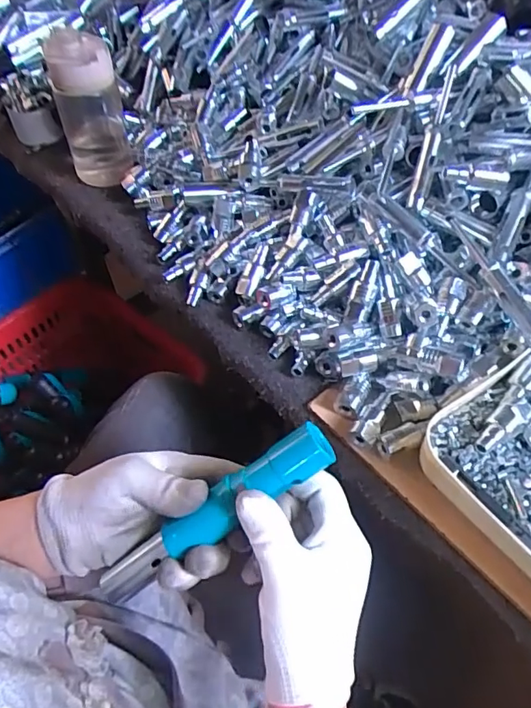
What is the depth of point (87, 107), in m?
0.56
